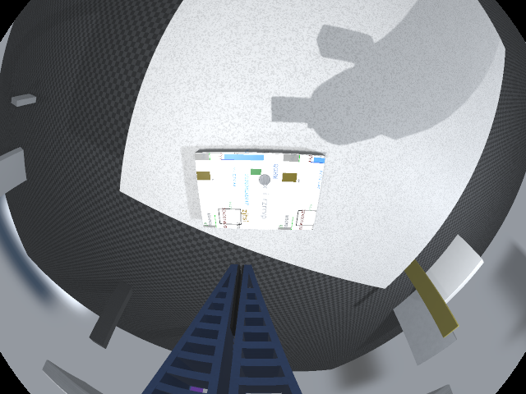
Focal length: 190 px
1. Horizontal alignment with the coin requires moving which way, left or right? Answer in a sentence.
I'm going with right.
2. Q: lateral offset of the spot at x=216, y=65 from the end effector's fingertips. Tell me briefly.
About 2.7 in left.
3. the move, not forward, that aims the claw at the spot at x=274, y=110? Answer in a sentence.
Move 1.2 in right and 3.0 in up to align with the spot at x=274, y=110.
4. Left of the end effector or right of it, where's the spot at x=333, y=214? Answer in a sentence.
It's right for the spot at x=333, y=214.
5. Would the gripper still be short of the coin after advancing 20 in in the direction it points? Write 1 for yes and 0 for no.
0
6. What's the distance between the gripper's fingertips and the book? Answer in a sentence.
The gap is 10.9 in.
